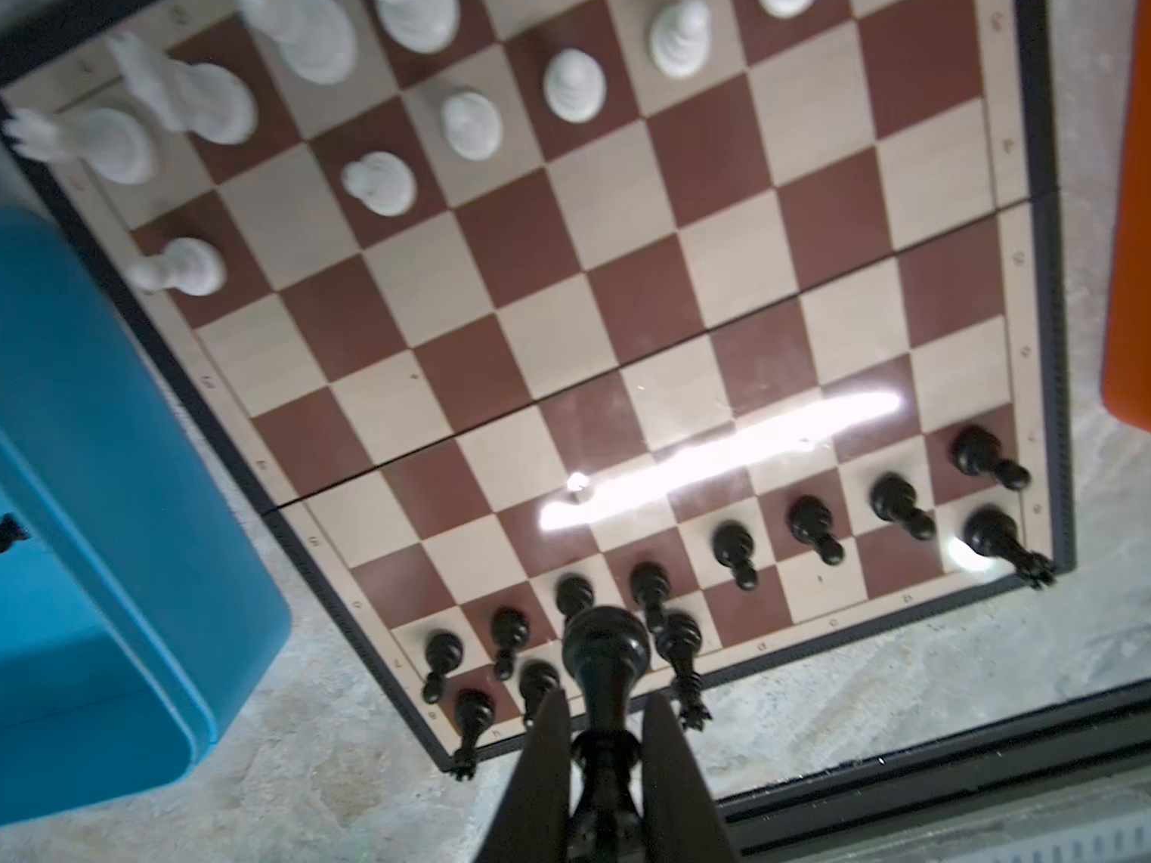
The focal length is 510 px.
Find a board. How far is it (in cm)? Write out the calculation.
Position in the image: (778, 244)
Endpoints: (160, 368), (1059, 325)
Apparent span = sqrt((1059 - 160)^2 + (368 - 325)^2) = 900 px
Actual span: about 29.9 cm
Depth = focal length * actual span / apparent span = 510 * 29.9 / 900 = 16.9 cm
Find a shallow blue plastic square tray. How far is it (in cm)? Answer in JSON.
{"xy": [77, 657], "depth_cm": 22.8}
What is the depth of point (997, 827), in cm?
27.7
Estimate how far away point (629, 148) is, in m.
0.150
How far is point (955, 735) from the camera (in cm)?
26.1
